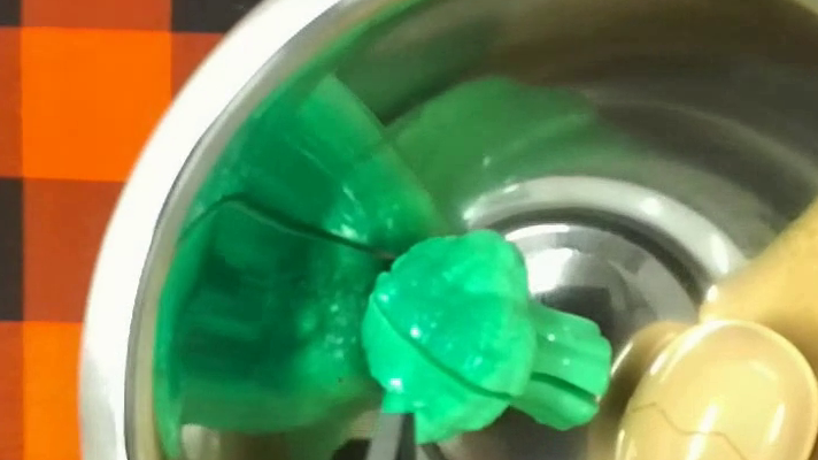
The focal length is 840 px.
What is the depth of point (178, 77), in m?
0.236
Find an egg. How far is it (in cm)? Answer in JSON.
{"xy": [718, 446], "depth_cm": 19.3}
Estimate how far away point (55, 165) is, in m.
0.238
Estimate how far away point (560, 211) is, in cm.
22.6
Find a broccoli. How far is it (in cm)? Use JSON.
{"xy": [450, 327], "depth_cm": 18.6}
